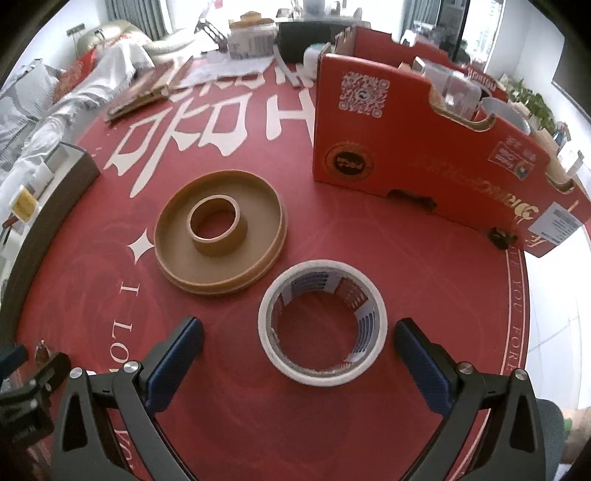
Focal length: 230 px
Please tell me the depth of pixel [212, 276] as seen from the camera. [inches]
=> 4.7
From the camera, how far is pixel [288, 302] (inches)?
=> 4.5
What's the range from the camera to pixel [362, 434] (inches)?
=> 3.3
